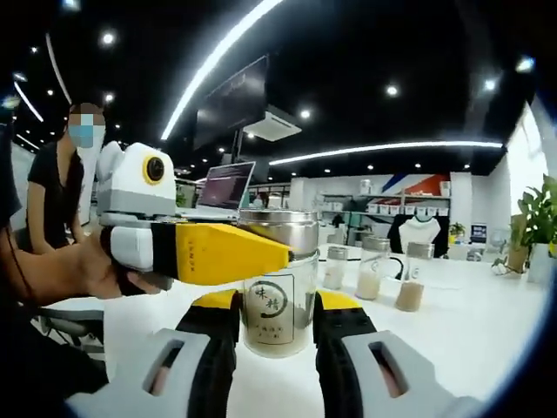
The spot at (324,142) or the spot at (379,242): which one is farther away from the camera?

the spot at (324,142)

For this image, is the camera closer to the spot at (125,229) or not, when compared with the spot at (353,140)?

yes

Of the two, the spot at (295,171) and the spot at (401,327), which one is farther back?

the spot at (295,171)

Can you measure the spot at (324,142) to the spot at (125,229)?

188.0 inches

